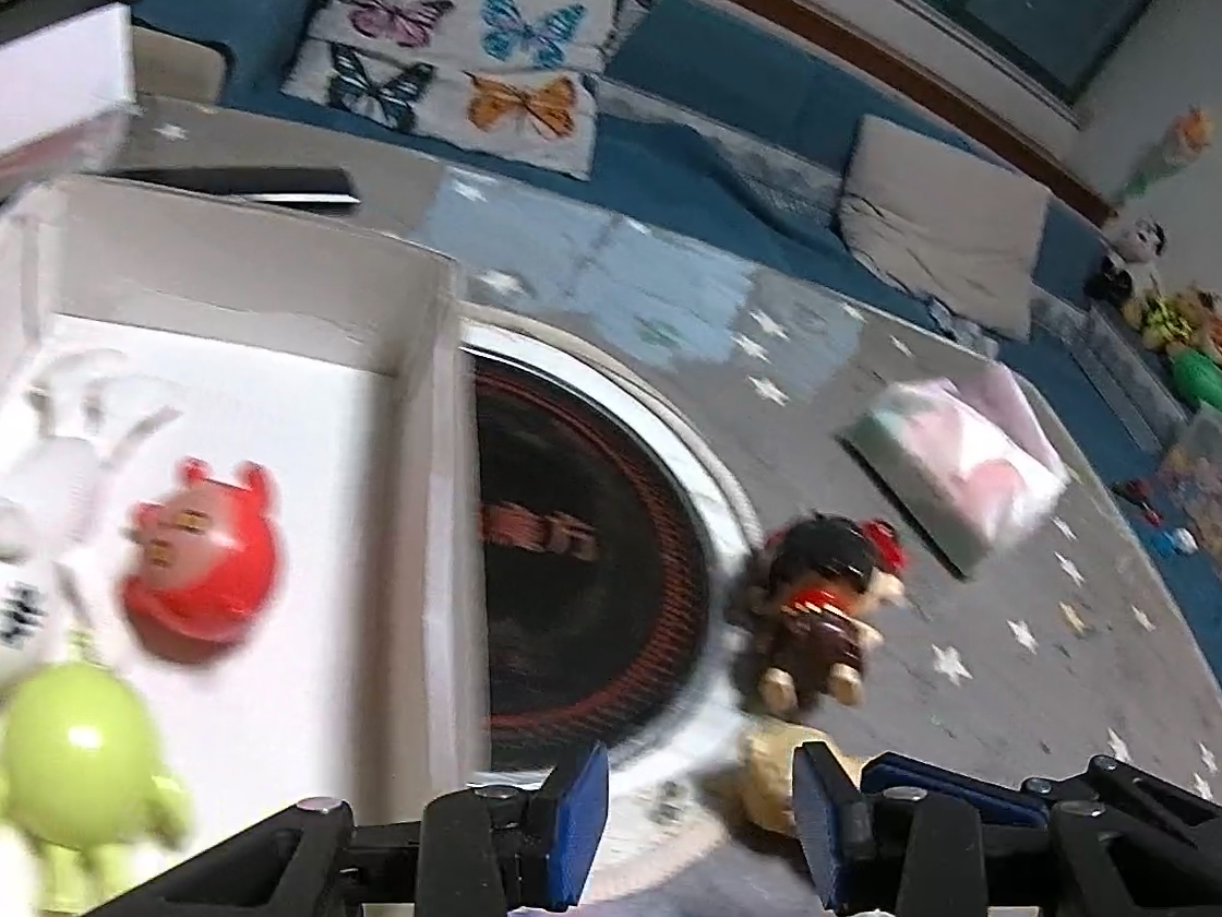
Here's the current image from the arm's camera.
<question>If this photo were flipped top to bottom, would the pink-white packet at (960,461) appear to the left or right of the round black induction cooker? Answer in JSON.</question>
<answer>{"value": "right"}</answer>
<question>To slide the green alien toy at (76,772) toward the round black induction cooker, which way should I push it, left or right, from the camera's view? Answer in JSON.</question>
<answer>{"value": "right"}</answer>
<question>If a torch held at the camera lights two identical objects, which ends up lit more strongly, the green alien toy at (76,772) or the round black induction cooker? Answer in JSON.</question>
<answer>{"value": "the green alien toy"}</answer>
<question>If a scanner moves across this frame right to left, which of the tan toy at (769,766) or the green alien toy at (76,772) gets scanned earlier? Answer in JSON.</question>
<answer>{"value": "the tan toy"}</answer>
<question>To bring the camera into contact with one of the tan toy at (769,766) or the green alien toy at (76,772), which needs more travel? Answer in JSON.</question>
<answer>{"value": "the tan toy"}</answer>
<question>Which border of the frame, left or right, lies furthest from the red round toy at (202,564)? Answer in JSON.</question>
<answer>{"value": "right"}</answer>
